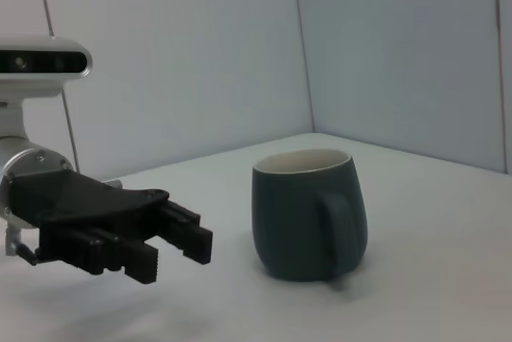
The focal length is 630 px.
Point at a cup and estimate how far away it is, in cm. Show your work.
Pixel: (307, 205)
Endpoints: (253, 219), (365, 211)
Apparent size = sqrt((365 - 253)^2 + (219 - 211)^2) = 112 px
Physical size: about 9.0 cm
Depth = focal length * physical size / apparent size = 630 * 9.0 / 112 = 50.6 cm
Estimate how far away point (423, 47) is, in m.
0.777
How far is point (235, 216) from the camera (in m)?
0.669
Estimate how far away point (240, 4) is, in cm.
97.2
